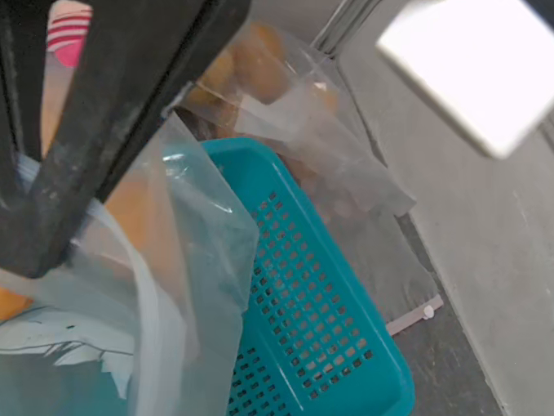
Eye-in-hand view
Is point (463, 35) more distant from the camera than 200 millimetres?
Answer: No.
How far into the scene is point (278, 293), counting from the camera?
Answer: Around 503 millimetres.
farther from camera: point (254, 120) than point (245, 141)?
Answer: Yes.
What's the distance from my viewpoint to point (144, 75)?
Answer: Depth: 113 millimetres.
